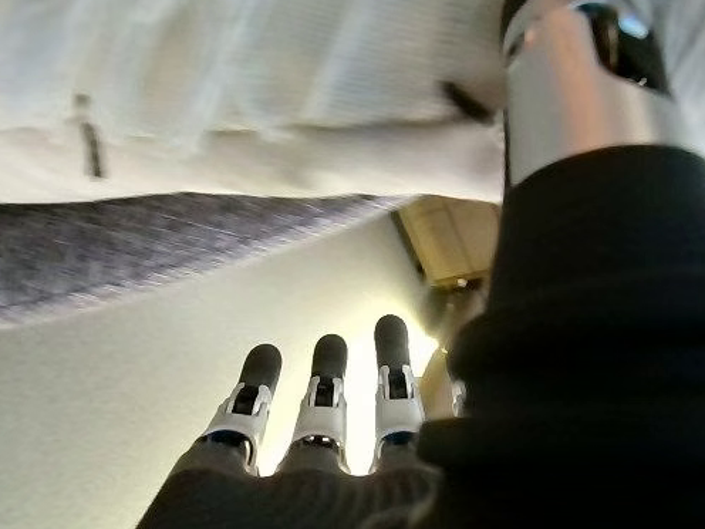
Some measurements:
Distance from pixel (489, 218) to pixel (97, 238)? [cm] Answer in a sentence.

From pixel (97, 238) to pixel (489, 218) it is 130.4 cm.

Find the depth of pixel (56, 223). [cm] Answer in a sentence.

The camera sees pixel (56, 223) at a depth of 24.1 cm.

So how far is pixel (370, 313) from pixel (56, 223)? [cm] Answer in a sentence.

From pixel (370, 313) to pixel (56, 223) it is 112.3 cm.

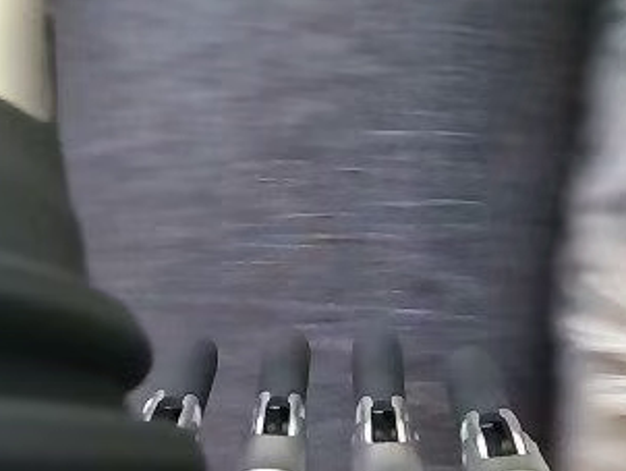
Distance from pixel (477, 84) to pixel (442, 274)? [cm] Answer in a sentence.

From pixel (442, 274) to pixel (477, 84) it is 6.6 cm.

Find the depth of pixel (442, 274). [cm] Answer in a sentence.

The camera sees pixel (442, 274) at a depth of 21.3 cm.

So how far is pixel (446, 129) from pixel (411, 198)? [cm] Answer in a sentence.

From pixel (446, 129) to pixel (411, 198) it is 2.6 cm.

